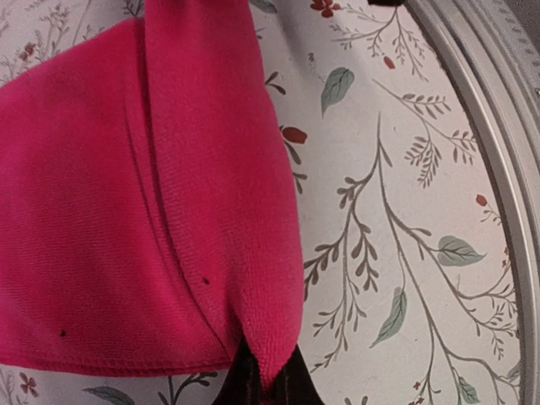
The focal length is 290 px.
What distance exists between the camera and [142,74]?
10.6 cm

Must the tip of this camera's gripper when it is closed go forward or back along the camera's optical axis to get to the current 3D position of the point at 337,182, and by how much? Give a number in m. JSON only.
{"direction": "forward", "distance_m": 0.025}

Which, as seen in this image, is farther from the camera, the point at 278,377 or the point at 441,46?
the point at 441,46

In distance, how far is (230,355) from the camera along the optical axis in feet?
0.282

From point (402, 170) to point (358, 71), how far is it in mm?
54

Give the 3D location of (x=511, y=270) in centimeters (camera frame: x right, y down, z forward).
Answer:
(13.6, 4.0, 11.7)

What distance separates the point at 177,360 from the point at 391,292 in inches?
3.57

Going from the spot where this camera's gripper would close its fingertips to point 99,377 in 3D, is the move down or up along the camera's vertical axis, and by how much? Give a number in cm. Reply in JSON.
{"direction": "down", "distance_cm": 2.8}

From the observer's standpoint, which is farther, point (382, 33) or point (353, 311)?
point (382, 33)

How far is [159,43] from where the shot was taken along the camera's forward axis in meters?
0.099

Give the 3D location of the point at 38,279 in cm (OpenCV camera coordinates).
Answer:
(-9.2, 3.3, 8.7)

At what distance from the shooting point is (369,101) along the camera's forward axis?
126 mm

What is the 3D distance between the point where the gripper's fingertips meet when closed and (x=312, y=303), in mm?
25

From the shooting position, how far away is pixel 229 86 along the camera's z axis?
0.091 metres

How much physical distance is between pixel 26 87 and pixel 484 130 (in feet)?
0.817

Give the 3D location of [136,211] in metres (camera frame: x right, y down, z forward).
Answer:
(-0.048, 0.005, 0.097)

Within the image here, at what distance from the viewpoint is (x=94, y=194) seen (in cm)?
9.7

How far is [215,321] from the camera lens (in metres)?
0.085

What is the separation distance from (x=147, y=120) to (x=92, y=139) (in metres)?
0.025

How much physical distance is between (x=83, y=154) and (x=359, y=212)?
0.117m

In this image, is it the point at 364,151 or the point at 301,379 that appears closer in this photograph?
the point at 301,379

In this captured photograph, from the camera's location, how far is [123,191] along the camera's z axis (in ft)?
0.322

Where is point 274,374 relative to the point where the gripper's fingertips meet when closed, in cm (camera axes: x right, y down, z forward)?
(0.2, -0.3, -2.4)

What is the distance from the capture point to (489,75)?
139 mm

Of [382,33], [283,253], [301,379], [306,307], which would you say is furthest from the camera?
[382,33]

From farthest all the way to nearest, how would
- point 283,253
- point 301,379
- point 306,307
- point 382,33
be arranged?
point 382,33 > point 306,307 > point 283,253 > point 301,379

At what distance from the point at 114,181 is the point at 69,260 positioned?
0.036m
